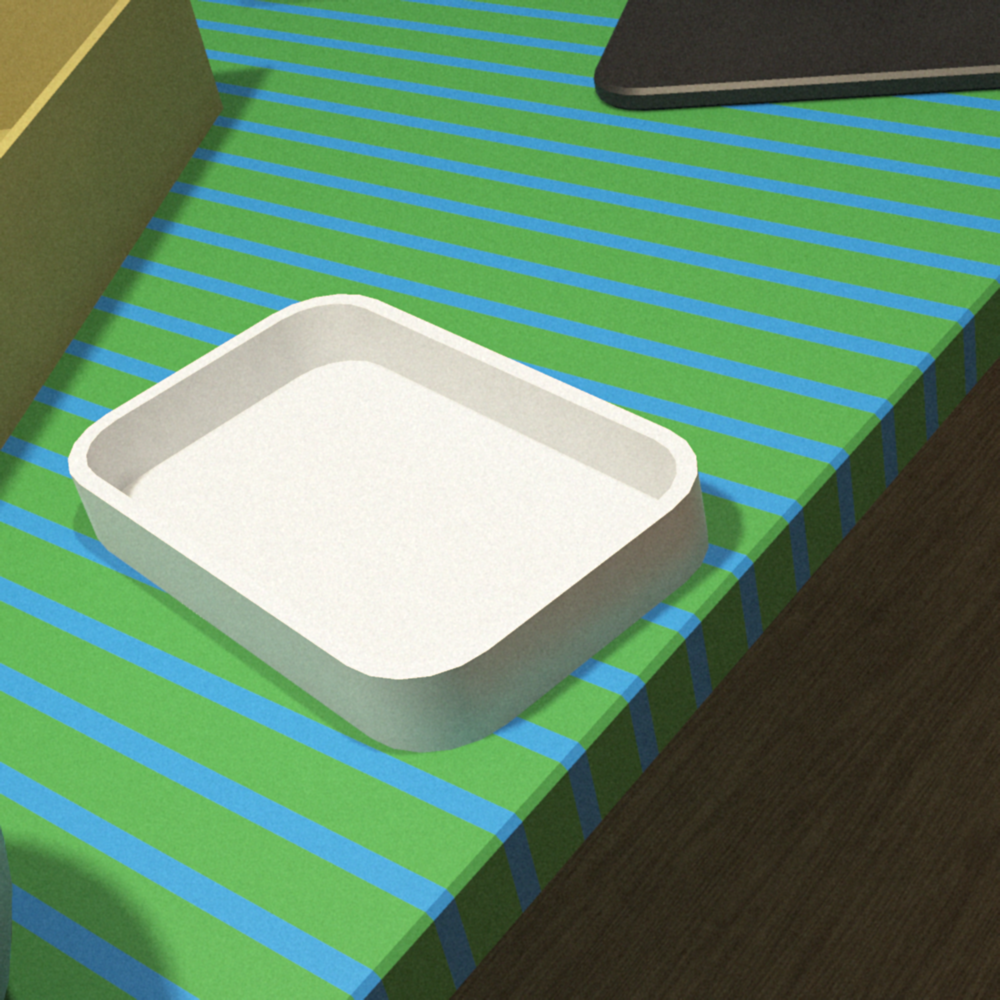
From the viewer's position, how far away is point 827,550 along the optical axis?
1.721 feet

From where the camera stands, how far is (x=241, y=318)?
64.8 cm

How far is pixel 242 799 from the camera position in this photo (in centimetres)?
45.3

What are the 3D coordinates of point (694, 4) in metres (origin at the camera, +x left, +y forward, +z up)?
(-0.084, 0.768, 0.213)

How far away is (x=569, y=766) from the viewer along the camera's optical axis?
0.442 metres

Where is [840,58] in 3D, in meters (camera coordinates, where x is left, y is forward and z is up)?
(-0.134, 0.699, 0.173)

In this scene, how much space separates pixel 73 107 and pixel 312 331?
0.150 metres

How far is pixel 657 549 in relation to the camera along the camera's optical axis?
0.472 metres

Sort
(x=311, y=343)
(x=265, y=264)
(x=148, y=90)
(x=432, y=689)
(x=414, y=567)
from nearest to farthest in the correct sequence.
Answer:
1. (x=432, y=689)
2. (x=414, y=567)
3. (x=311, y=343)
4. (x=265, y=264)
5. (x=148, y=90)

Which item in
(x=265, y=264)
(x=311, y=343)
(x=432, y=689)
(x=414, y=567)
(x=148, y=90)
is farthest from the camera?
(x=148, y=90)

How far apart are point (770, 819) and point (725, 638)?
0.797 m

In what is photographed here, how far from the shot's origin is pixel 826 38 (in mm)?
716

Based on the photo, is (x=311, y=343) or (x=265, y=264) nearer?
(x=311, y=343)

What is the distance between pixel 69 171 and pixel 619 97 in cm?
21.9

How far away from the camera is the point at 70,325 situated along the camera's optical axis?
65.8cm

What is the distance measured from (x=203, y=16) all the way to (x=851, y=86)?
364 millimetres

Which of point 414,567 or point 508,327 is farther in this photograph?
point 508,327

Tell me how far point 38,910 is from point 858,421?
0.268 metres

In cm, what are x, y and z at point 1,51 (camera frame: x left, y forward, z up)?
(22.3, 79.7, 20.1)

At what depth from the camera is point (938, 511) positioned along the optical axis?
147.9 cm

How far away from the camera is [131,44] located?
2.345ft

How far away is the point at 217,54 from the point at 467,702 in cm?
50.3

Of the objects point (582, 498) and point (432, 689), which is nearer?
point (432, 689)
